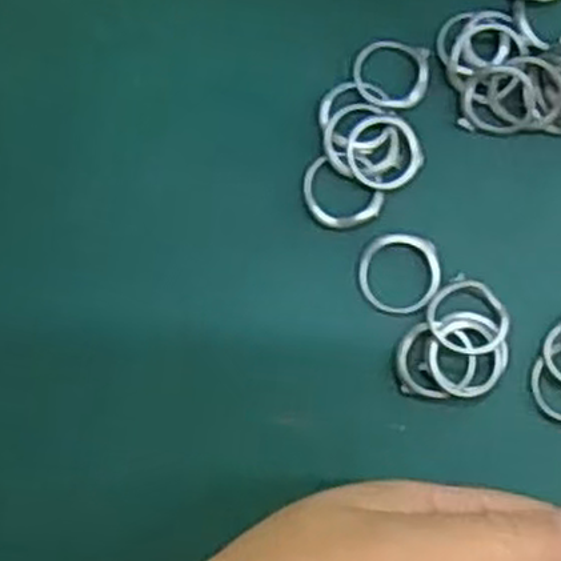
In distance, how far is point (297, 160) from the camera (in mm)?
272

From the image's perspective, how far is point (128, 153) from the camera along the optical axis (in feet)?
0.910

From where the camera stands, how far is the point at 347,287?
0.267m

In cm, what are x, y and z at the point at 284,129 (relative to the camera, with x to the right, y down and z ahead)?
(0.1, -4.2, 27.3)

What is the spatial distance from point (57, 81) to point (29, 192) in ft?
0.104

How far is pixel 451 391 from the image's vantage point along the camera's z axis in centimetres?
26.0

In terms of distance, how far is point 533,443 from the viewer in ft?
0.850

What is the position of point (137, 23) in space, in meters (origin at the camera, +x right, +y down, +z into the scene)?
(-0.040, -0.073, 0.281)

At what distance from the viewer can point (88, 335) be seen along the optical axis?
10.75 inches

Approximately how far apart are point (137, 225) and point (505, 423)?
11.3 centimetres

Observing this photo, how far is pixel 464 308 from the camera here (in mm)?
263

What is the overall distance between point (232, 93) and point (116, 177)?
40mm

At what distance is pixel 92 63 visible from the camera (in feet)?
0.917

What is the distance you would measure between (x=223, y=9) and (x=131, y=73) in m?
0.032

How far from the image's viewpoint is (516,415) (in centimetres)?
26.0

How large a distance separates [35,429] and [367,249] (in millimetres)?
101

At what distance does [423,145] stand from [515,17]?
0.150 ft

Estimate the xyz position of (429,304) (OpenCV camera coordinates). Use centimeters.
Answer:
(4.0, 0.6, 26.3)
